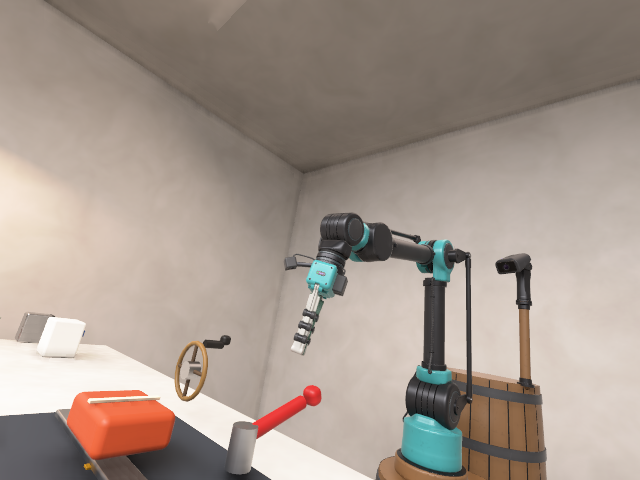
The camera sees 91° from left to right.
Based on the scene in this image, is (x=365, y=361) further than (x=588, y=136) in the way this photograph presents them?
Yes

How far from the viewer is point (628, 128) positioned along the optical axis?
2.046 m

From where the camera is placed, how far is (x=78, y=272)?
7.433 ft

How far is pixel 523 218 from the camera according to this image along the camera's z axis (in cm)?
228.1

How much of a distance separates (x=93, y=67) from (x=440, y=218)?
3013 millimetres

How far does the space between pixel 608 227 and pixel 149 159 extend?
3387mm

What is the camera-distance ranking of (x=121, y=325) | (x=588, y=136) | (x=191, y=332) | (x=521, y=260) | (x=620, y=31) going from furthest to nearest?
(x=191, y=332)
(x=121, y=325)
(x=588, y=136)
(x=620, y=31)
(x=521, y=260)

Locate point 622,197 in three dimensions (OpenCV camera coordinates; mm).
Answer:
(1884, -265, 1959)

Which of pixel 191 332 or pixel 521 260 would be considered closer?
pixel 521 260

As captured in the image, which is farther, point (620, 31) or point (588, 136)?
point (588, 136)

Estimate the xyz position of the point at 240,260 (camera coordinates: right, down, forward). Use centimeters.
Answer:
(-83.6, 21.6, 330.7)

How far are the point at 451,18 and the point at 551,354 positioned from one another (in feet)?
7.038

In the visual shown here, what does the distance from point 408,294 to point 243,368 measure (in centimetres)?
186.0

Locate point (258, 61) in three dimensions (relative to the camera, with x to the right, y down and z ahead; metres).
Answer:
(-0.478, -1.388, 2.445)

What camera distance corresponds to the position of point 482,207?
8.185 ft

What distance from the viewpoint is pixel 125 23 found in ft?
7.536

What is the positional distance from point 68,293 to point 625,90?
407.4cm

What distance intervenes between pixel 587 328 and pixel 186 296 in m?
2.970

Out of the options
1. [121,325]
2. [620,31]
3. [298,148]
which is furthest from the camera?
[298,148]

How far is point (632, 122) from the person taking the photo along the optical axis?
204.2 centimetres

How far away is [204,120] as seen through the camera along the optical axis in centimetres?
309.8

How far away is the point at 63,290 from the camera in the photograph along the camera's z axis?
2195mm

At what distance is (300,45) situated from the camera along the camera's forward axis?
2.247 metres
